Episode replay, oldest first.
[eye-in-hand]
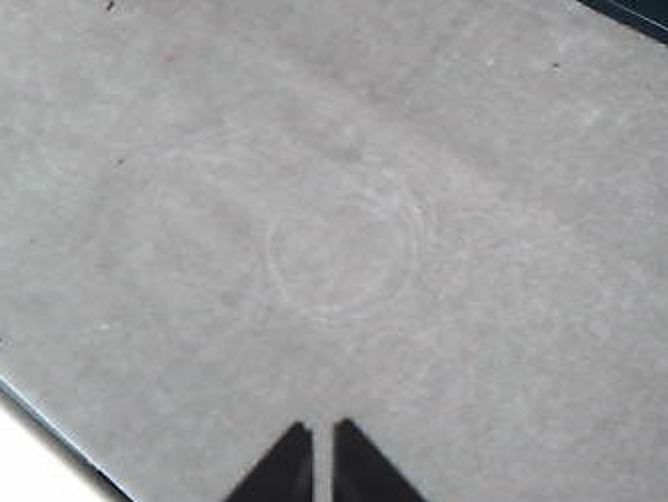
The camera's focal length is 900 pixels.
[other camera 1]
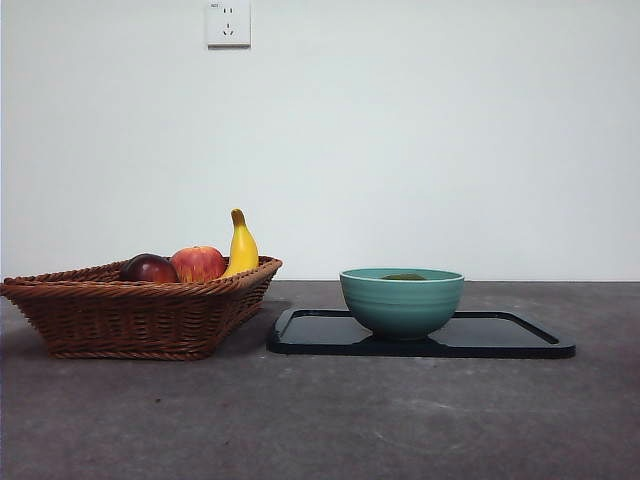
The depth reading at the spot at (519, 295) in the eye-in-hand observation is 32.1cm.
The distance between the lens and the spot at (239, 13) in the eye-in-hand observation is 38.4cm.
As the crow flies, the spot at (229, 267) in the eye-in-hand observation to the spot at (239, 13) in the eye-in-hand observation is 11.4cm.
